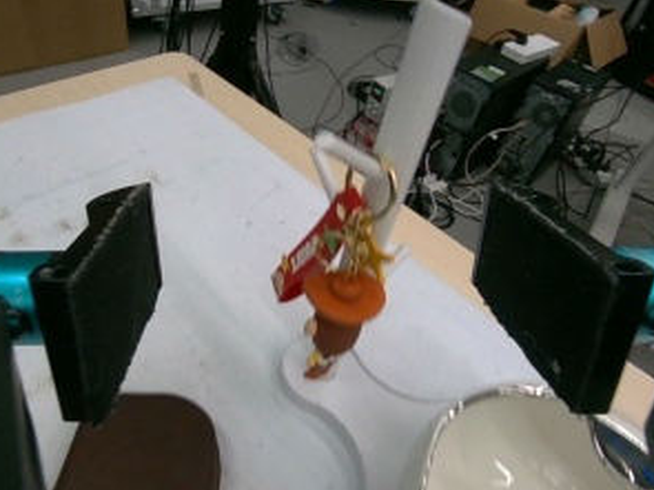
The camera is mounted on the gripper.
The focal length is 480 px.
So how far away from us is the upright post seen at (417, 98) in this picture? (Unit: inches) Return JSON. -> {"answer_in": 7.1}
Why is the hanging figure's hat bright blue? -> It's not blue; the hat is orange-brown.
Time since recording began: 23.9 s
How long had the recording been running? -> The recording had been running for 23.9 seconds.
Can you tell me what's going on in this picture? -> A keychain with a small figure in an orange-brown hat hangs from a pale stand on a table, between two black gripper jaws, with computers and cables in the background.
